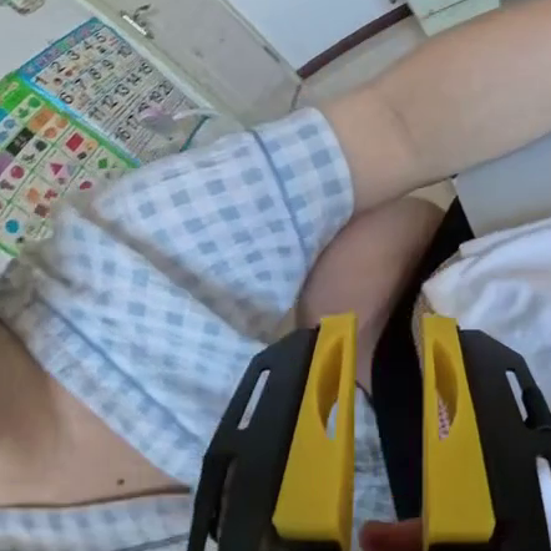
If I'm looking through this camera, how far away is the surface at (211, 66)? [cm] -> roughly 200 cm
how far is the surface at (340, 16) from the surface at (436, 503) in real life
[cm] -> roughly 307 cm
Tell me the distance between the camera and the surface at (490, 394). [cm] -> roughly 7 cm
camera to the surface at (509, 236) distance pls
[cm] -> roughly 20 cm
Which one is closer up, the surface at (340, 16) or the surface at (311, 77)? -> the surface at (340, 16)
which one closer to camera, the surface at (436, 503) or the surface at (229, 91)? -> the surface at (436, 503)
